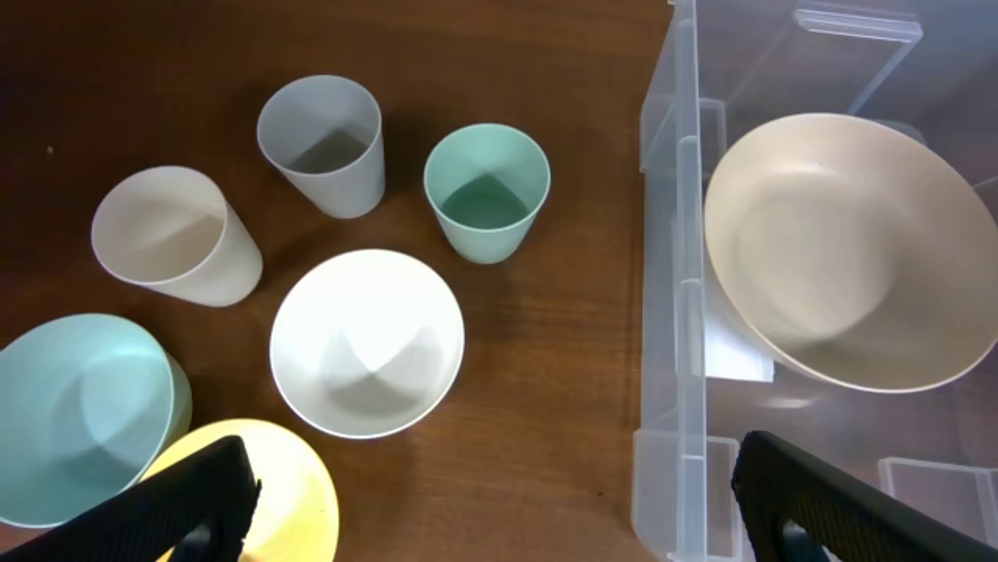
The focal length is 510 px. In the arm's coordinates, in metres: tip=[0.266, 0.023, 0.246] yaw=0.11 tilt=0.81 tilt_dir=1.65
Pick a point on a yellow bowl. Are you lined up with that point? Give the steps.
Yellow bowl: pixel (292, 533)
Where the gripper would land, going straight down: (483, 466)
Offset right in the picture ≈ -0.120 m
Offset up in the picture ≈ -0.042 m
Picture right, in the arm's axes = (cos(yaw), sin(yaw)) = (cos(0.11), sin(0.11)) = (0.994, 0.110)
Picture up, in the arm's axes = (-sin(yaw), cos(yaw)) = (-0.110, 0.994)
Move = offset right × picture right + offset up × picture up = -0.120 × (0.994, 0.110) + (-0.042) × (-0.110, 0.994) = (-0.115, -0.055) m
Target = tip + move = (0.266, 0.023) + (-0.115, -0.055) = (0.151, -0.032) m
Length of the move = √((-0.115)² + (-0.055)²) = 0.127 m
Lined up (within 0.02 m)? 0.127 ≥ 0.02, so no
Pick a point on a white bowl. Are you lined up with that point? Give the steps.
White bowl: pixel (368, 325)
Where the gripper would land, going straight down: (483, 466)
Offset right in the picture ≈ -0.084 m
Offset up in the picture ≈ 0.093 m
Picture right, in the arm's axes = (cos(yaw), sin(yaw)) = (cos(0.11), sin(0.11)) = (0.994, 0.110)
Picture up, in the arm's axes = (-sin(yaw), cos(yaw)) = (-0.110, 0.994)
Move = offset right × picture right + offset up × picture up = -0.084 × (0.994, 0.110) + 0.093 × (-0.110, 0.994) = (-0.094, 0.083) m
Target = tip + move = (0.266, 0.023) + (-0.094, 0.083) = (0.172, 0.106) m
Length of the move = √((-0.094)² + 0.083²) = 0.125 m
Lined up (within 0.02 m)? 0.125 ≥ 0.02, so no
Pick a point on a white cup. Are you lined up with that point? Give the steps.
White cup: pixel (320, 116)
Where the gripper would land, going straight down: (483, 466)
Offset right in the picture ≈ -0.122 m
Offset up in the picture ≈ 0.231 m
Picture right, in the arm's axes = (cos(yaw), sin(yaw)) = (cos(0.11), sin(0.11)) = (0.994, 0.110)
Picture up, in the arm's axes = (-sin(yaw), cos(yaw)) = (-0.110, 0.994)
Move = offset right × picture right + offset up × picture up = -0.122 × (0.994, 0.110) + 0.231 × (-0.110, 0.994) = (-0.147, 0.216) m
Target = tip + move = (0.266, 0.023) + (-0.147, 0.216) = (0.119, 0.239) m
Length of the move = √((-0.147)² + 0.216²) = 0.261 m
Lined up (within 0.02 m)? 0.261 ≥ 0.02, so no
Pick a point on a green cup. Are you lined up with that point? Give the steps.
Green cup: pixel (487, 177)
Where the gripper would land, going straight down: (483, 466)
Offset right in the picture ≈ -0.003 m
Offset up in the picture ≈ 0.201 m
Picture right, in the arm's axes = (cos(yaw), sin(yaw)) = (cos(0.11), sin(0.11)) = (0.994, 0.110)
Picture up, in the arm's axes = (-sin(yaw), cos(yaw)) = (-0.110, 0.994)
Move = offset right × picture right + offset up × picture up = -0.003 × (0.994, 0.110) + 0.201 × (-0.110, 0.994) = (-0.025, 0.199) m
Target = tip + move = (0.266, 0.023) + (-0.025, 0.199) = (0.241, 0.222) m
Length of the move = √((-0.025)² + 0.199²) = 0.201 m
Lined up (within 0.02 m)? 0.201 ≥ 0.02, so no
